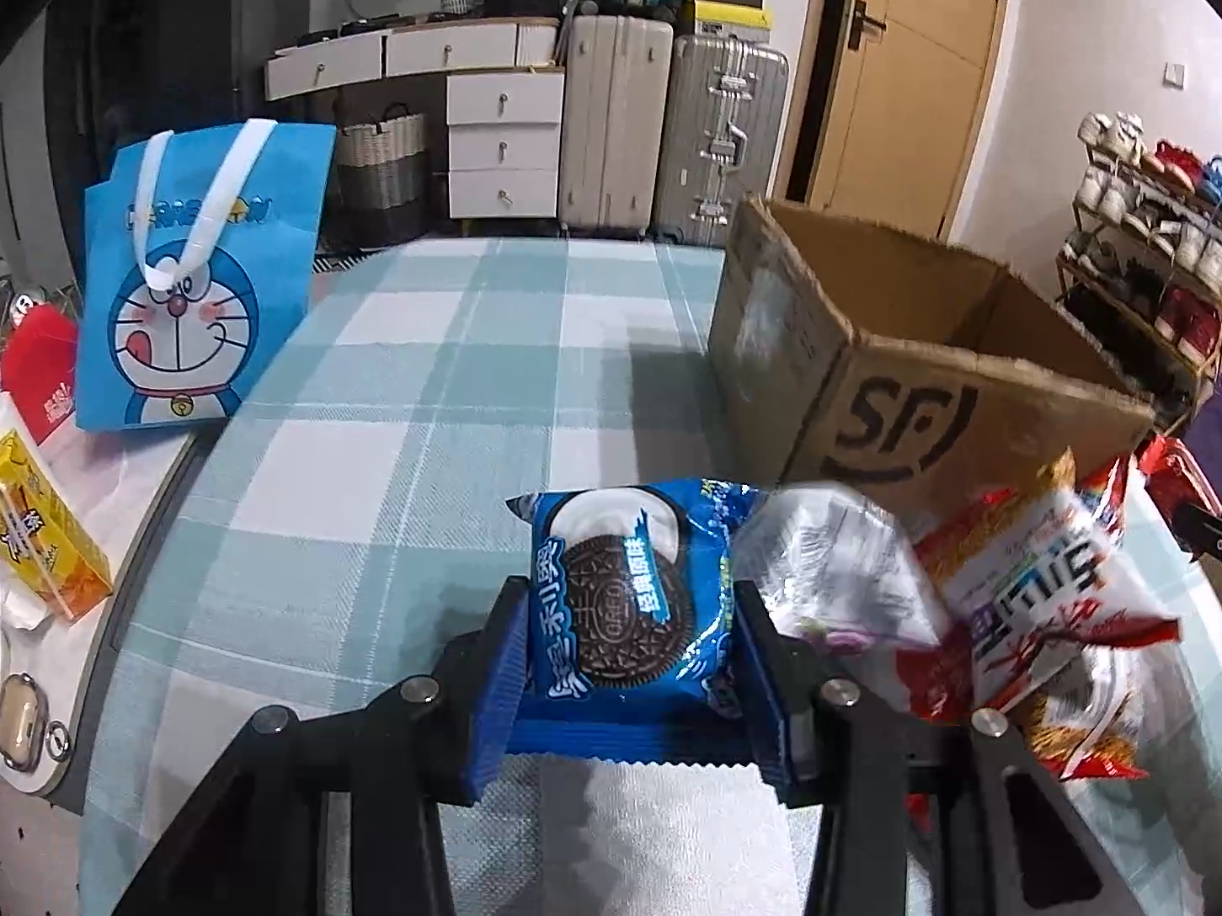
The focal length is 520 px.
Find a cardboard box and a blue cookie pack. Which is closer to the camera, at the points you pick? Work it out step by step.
Cardboard box: at (882, 361), depth: about 14.5 cm
Blue cookie pack: at (629, 574), depth: about 10.5 cm
Depths: 10.5 < 14.5
Answer: blue cookie pack
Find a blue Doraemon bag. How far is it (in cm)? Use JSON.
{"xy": [250, 205], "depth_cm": 27.8}
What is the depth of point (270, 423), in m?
0.237
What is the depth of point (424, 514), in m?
0.209
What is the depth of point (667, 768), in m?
0.145
